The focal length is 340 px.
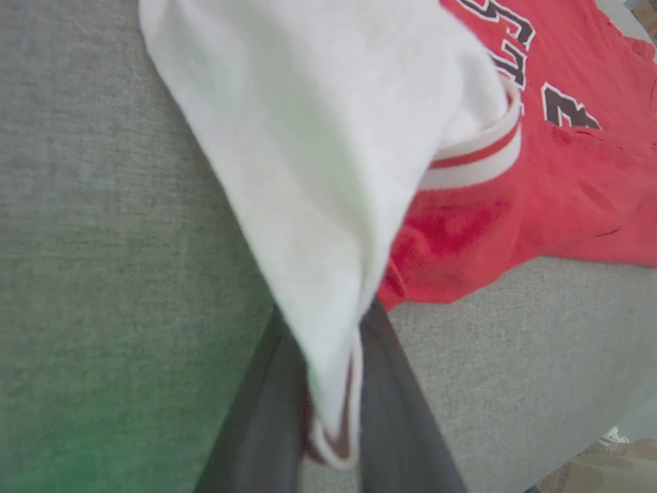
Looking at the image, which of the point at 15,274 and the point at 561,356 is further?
the point at 561,356

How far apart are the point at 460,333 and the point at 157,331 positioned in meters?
0.11

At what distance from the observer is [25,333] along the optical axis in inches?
2.65

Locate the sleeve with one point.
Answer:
(318, 157)

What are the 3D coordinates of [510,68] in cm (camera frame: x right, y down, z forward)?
(9.0, -8.8, 16.2)

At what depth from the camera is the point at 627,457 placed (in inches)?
22.31

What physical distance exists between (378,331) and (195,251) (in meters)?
0.05

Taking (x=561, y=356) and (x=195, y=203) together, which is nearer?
(x=195, y=203)

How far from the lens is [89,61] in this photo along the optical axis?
76mm

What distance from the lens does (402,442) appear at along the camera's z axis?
5.7 cm

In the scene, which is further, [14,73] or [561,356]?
[561,356]

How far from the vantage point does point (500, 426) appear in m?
0.15

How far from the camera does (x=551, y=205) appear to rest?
0.486 ft

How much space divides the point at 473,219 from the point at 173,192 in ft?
0.28

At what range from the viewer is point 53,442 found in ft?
0.23

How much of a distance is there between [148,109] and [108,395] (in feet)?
0.23

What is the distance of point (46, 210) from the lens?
0.230ft

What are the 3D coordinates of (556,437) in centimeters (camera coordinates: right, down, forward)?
(11.8, 9.8, 17.4)
